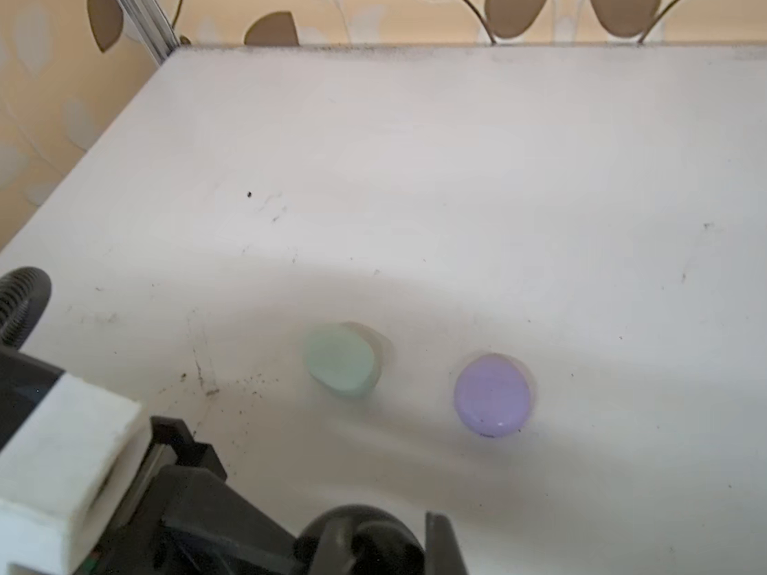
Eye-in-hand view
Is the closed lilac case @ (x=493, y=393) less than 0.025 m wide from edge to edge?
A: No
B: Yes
A
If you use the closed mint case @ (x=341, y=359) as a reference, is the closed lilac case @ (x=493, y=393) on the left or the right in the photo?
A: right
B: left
A
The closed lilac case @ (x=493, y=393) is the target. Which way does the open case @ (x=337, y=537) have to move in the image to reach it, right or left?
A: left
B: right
B
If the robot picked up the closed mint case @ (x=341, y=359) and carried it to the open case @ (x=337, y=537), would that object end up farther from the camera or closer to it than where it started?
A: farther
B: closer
B
